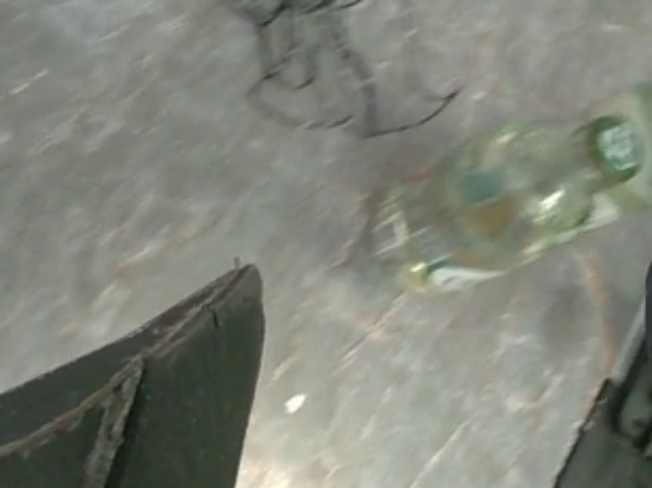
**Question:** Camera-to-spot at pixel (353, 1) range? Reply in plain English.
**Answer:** Depth: 484 mm.

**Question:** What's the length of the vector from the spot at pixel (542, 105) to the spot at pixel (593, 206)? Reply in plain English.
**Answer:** About 203 mm, straight-line.

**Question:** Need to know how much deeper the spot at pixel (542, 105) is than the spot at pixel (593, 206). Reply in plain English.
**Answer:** The gap is 186 mm.

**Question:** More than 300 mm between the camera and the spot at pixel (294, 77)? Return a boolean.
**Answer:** true

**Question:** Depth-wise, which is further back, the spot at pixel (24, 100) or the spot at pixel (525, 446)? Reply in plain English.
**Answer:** The spot at pixel (525, 446), it's more distant.

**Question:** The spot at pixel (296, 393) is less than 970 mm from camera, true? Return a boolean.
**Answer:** true

